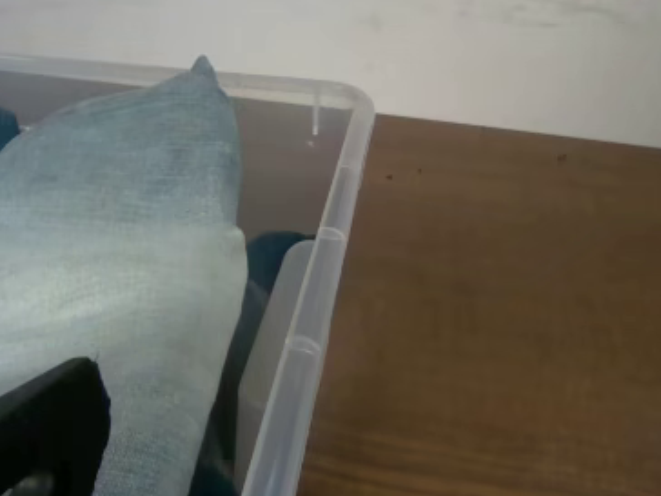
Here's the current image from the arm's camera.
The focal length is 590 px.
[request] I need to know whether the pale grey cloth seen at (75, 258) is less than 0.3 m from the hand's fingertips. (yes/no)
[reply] Yes
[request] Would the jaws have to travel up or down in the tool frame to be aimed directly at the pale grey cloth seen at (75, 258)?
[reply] Down
